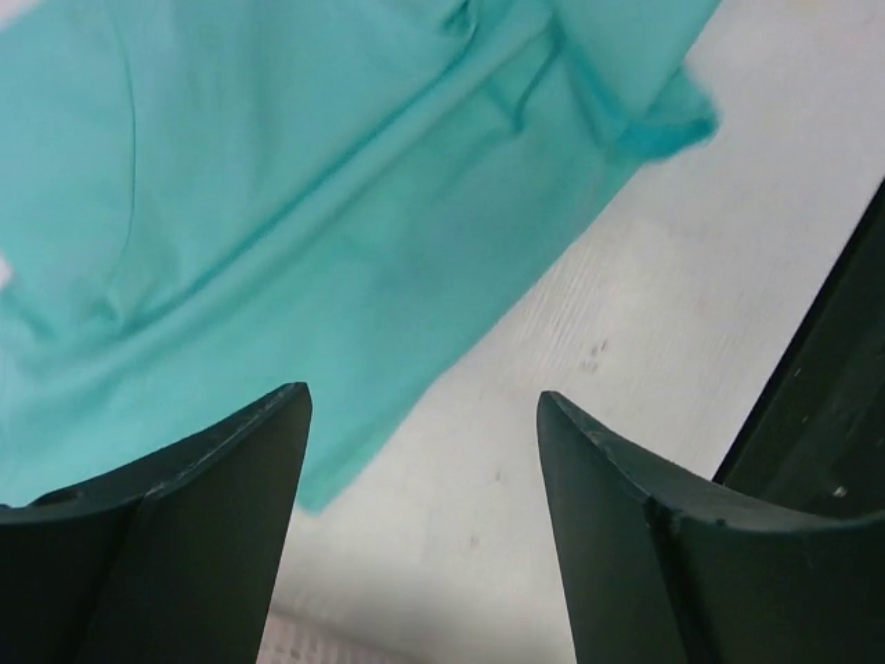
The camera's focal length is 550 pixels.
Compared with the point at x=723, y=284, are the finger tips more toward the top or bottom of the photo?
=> bottom
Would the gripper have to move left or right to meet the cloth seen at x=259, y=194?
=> left
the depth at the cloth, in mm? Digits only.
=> 324
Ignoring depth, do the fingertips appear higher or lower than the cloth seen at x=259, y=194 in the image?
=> lower
